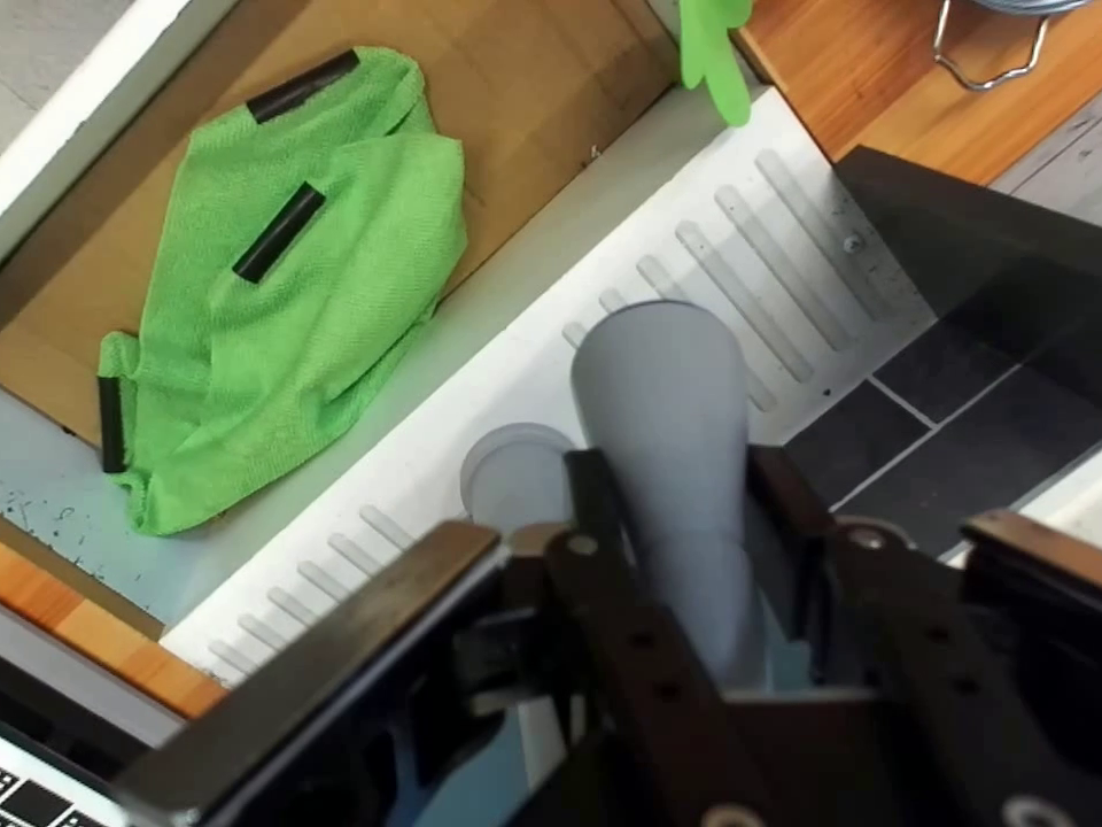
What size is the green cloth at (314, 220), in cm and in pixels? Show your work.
Real span ≈ 23.2 cm
Edges: (180, 530), (389, 51)
Span in the image = √((389 − 180)² + (530 − 51)²) = 523 px
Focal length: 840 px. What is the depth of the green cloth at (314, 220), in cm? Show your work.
Distance from the camera = focal length × real span ÷ span in the image = 840 × 23.2 ÷ 523 = 37.3 cm
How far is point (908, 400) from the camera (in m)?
0.31
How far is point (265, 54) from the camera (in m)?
0.34
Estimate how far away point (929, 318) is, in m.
0.33
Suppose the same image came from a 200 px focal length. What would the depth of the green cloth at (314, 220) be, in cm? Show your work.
Distance from the camera = focal length × real span ÷ span in the image = 200 × 23.2 ÷ 523 = 8.9 cm
